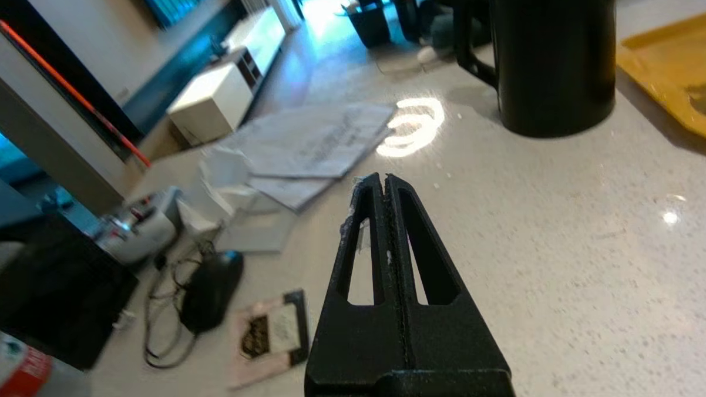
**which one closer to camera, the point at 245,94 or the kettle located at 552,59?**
Out of the point at 245,94 and the kettle located at 552,59, closest to the camera is the kettle located at 552,59.

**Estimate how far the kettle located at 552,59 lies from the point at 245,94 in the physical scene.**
The vector from the point at 245,94 to the kettle located at 552,59 has a length of 9.6 feet.

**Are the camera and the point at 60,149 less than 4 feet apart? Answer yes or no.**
no

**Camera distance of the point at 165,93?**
As far as I can tell, the point at 165,93 is 9.4 feet from the camera.

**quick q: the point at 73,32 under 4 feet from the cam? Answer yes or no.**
no

